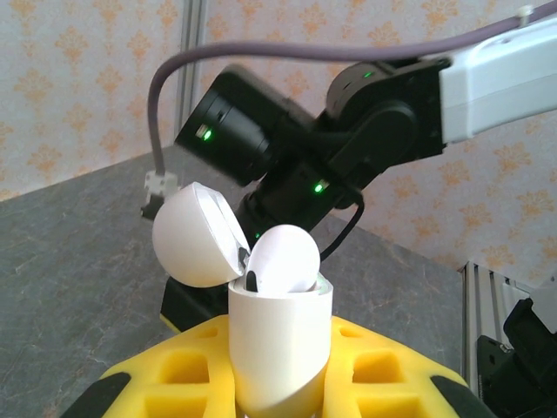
1. Is the distance from the camera to the surface at [348, 36] smaller than the distance from the camera to the open white case @ [277, 340]? Answer yes or no.
No
2. Tell me if the surface at [76, 273] is farther away than the surface at [174, 19]. Answer yes or no.
No
3. How far does the surface at [20, 312] lie from the point of view of this shot, in centimetres? Digits only.
38.3
4. Tell me the distance from the camera to the surface at [88, 320]. I need it in centimetres. Digits only.
39.3
5. What's the depth to the surface at [305, 103], in centimetres? Digits only.
72.3
6. Between the surface at [348, 36] and the open white case @ [277, 340], what's the distance, in centimetres? Digits only.
68.6
7. Please report the distance between the lens and the surface at [286, 94]. I need it in centimetres. Digits only.
73.3
